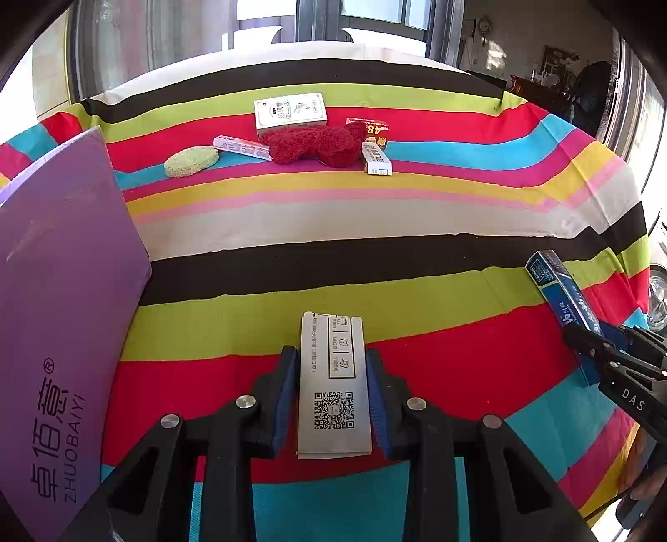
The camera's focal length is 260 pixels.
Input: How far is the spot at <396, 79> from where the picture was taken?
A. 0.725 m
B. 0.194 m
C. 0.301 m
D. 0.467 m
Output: C
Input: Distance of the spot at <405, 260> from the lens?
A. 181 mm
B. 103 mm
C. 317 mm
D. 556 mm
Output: A
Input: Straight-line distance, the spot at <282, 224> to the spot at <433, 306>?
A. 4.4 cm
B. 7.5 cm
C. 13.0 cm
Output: C
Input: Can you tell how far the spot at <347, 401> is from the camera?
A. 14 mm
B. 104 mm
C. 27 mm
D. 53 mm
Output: B
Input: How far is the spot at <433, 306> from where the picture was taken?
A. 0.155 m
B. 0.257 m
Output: A
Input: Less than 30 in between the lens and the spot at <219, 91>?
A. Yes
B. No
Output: A
